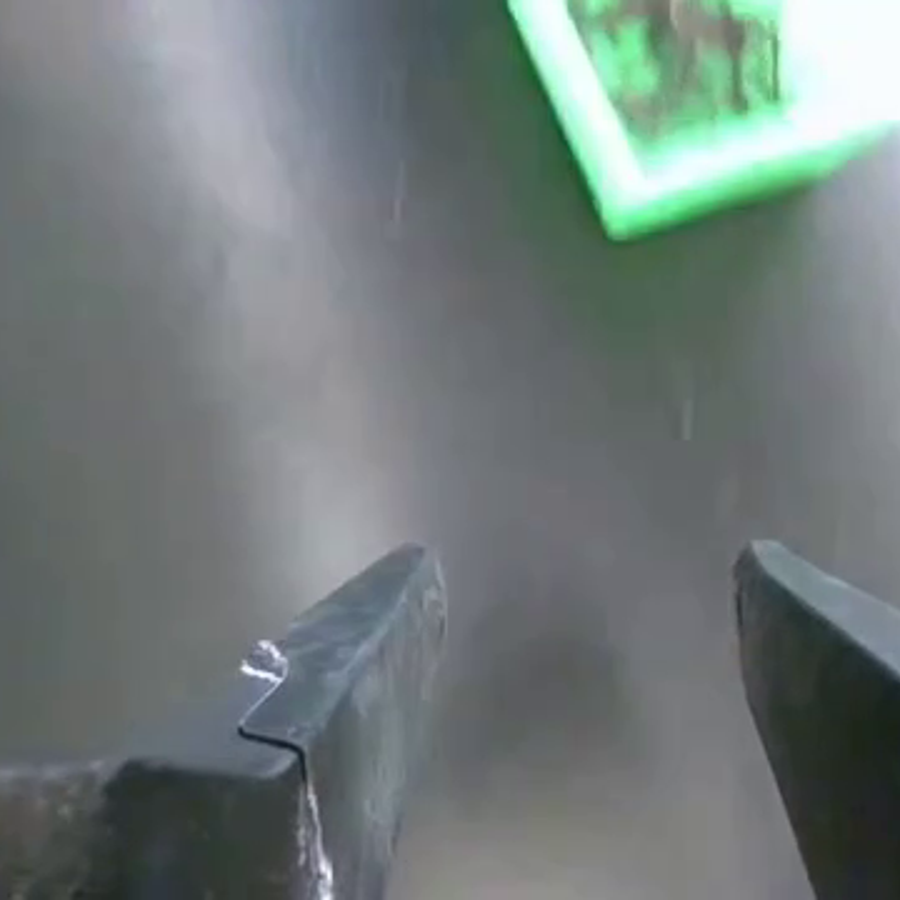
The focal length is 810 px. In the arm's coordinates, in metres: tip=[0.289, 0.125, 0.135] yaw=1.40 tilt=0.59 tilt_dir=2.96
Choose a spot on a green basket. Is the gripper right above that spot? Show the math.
Green basket: pixel (686, 161)
Going straight down, the gripper lands at: (556, 621)
Gap right in the image ≈ 0.037 m
Gap up in the image ≈ 0.135 m
Image right, in the arm's axes = (cos(yaw), sin(yaw)) = (cos(1.40), sin(1.40)) = (0.170, 0.985)
Image up, in the arm's axes = (-sin(yaw), cos(yaw)) = (-0.985, 0.170)
Move = gap right × image right + gap up × image up = 0.037 × (0.170, 0.985) + 0.135 × (-0.985, 0.170) = (-0.127, 0.059) m
New position = tip + move = (0.289, 0.125) + (-0.127, 0.059) = (0.162, 0.184) m
Length of the move = √((-0.127)² + 0.059²) = 0.140 m
Lined up (within 0.02 m)? 0.140 ≥ 0.02, so no
